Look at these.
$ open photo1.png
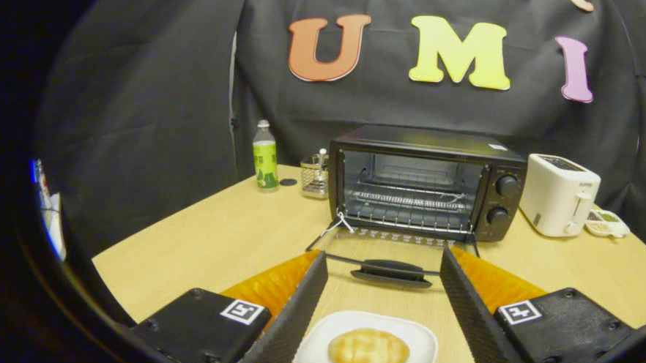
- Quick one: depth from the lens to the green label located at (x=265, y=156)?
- Approximately 59.5 centimetres
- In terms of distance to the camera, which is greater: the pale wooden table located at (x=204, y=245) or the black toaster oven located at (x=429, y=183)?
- The black toaster oven
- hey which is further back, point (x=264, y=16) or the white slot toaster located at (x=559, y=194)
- Point (x=264, y=16)
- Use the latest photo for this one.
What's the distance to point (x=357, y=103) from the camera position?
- Approximately 73.4 centimetres
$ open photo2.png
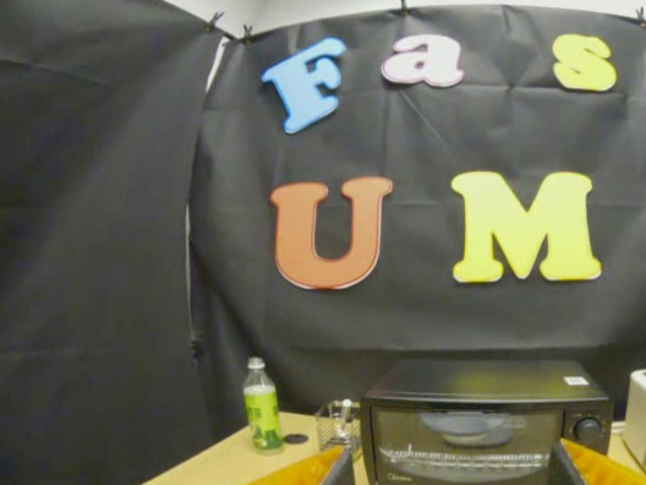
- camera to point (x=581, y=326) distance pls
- Approximately 70.9 centimetres
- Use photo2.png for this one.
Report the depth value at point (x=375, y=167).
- Approximately 99.9 centimetres
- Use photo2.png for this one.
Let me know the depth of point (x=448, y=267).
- Approximately 87.1 centimetres
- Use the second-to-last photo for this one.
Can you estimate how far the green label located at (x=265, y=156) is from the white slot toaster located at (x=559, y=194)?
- Approximately 67.9 centimetres
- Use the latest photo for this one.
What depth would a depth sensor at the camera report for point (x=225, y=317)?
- Approximately 104.1 centimetres
